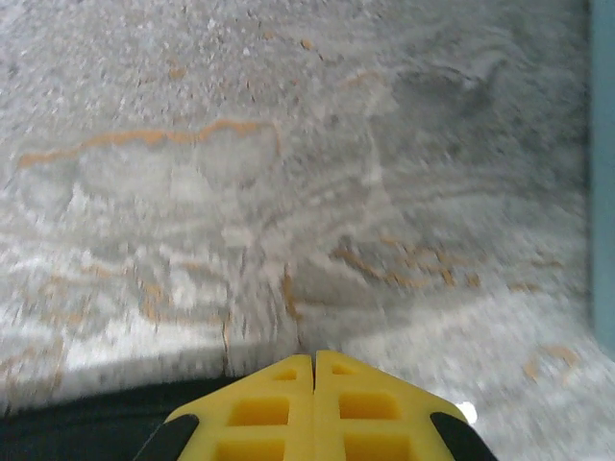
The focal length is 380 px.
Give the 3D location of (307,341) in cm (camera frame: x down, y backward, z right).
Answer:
(3.1, -10.4, 0.0)

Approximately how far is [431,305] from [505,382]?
3.2cm

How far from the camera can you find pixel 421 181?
0.316 ft

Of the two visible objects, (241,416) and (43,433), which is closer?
(241,416)

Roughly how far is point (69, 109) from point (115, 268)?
0.140ft

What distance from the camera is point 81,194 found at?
0.323ft

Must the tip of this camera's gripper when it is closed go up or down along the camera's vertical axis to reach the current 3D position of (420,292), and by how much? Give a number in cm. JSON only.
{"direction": "up", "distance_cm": 1.9}

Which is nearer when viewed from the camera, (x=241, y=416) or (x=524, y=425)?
(x=241, y=416)

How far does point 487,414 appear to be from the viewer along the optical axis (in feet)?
0.351

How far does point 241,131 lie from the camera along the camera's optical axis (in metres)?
0.095

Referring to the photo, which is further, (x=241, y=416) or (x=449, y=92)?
(x=449, y=92)

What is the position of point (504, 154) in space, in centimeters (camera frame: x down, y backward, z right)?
(-2.0, -9.5, 5.0)

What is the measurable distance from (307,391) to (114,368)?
0.066m

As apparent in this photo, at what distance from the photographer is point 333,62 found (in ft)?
0.302

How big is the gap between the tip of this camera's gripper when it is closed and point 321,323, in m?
0.014

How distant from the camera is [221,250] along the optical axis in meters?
0.100

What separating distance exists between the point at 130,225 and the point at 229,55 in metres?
0.051

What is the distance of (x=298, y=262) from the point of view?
0.101 meters

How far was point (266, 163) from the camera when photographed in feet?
0.316

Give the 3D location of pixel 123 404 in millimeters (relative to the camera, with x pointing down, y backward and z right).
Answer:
(50, -107, -54)

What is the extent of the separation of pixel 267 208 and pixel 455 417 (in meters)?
0.063

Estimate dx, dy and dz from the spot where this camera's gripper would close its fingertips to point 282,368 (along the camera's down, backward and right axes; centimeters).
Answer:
(-0.5, 1.1, -0.7)

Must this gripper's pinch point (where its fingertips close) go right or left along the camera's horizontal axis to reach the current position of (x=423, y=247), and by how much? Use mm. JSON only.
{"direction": "right", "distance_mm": 29}

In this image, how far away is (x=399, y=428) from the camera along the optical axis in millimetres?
59
